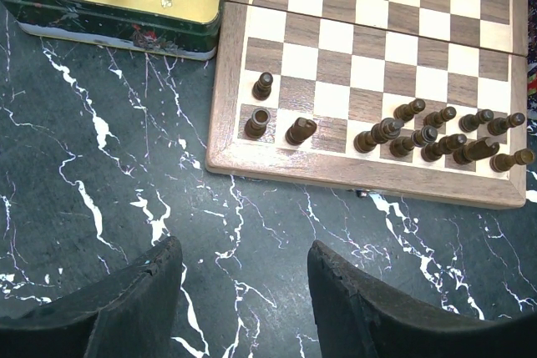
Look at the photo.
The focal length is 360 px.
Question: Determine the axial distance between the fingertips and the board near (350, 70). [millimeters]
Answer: 206mm

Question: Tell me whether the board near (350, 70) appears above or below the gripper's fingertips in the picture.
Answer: above

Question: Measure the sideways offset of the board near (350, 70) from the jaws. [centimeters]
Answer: 9.0cm right

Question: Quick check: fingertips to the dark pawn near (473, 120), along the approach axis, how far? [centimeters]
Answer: 17.2cm

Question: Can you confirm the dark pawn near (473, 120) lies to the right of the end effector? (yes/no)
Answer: yes

